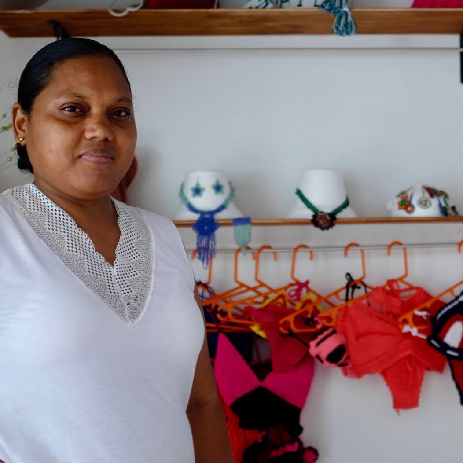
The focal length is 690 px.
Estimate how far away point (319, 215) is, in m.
2.318
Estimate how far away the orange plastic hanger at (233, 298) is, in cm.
244.1
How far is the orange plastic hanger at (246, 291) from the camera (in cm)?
250.0
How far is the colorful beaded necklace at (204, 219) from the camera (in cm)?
234.4
